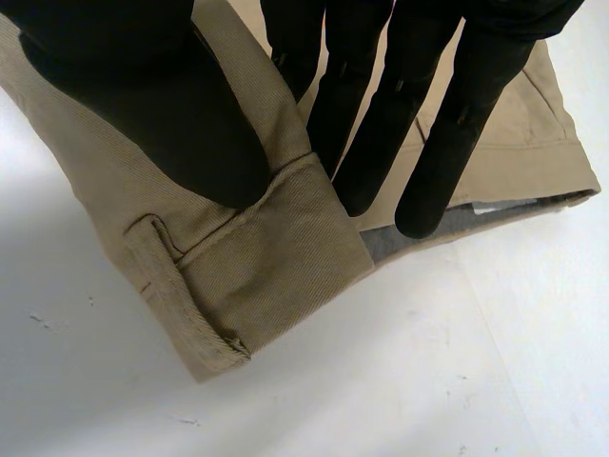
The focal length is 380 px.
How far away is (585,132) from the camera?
353 millimetres

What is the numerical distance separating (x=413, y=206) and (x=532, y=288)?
0.563 feet

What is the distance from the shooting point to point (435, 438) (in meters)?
0.182

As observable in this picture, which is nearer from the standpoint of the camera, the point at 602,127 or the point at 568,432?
the point at 568,432

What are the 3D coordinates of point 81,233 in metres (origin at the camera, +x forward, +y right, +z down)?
(0.136, -0.080, 0.003)

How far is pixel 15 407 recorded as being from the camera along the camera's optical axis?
0.386 feet

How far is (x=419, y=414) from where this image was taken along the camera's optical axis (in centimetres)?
18.1

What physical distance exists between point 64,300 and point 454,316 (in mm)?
186

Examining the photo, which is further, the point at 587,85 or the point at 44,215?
the point at 587,85

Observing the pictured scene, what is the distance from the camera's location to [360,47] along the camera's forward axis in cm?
12.2

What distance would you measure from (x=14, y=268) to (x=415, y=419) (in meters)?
0.180

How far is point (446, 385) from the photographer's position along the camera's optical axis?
0.193 metres

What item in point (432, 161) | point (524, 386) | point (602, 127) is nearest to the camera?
point (432, 161)

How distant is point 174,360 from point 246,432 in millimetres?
40

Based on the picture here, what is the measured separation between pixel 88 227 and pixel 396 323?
14.4 centimetres

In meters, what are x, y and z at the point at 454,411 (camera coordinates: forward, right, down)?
(0.191, 0.079, 0.096)

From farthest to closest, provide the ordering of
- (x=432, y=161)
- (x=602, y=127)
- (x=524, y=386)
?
(x=602, y=127)
(x=524, y=386)
(x=432, y=161)

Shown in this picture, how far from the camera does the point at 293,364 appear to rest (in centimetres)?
16.0

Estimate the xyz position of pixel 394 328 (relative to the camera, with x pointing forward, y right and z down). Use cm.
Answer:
(18.7, 4.7, 5.2)

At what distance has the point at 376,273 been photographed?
0.625 ft

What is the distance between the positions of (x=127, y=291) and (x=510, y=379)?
0.690 ft

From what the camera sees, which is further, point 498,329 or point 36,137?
point 498,329

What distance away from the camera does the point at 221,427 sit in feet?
0.463
